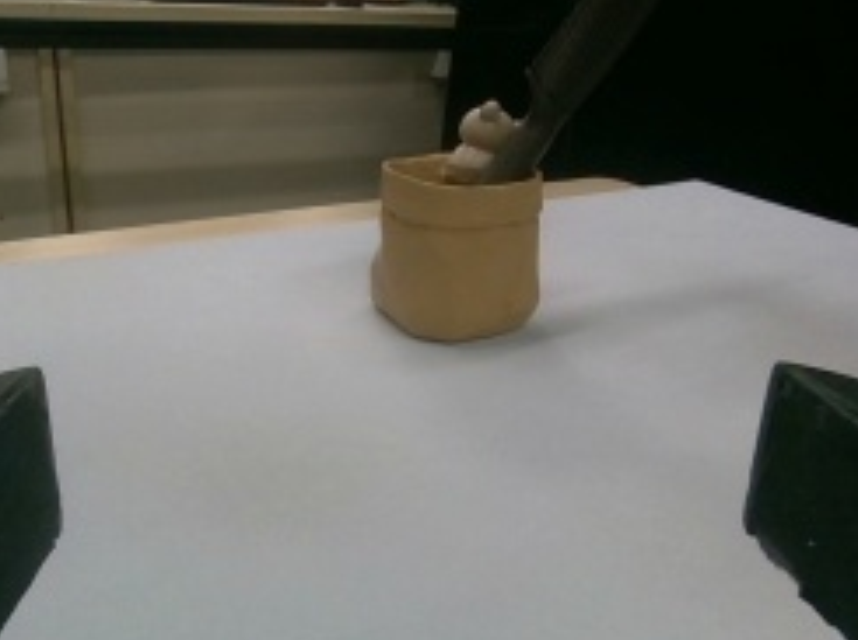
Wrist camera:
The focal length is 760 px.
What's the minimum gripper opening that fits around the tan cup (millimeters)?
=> 74 mm
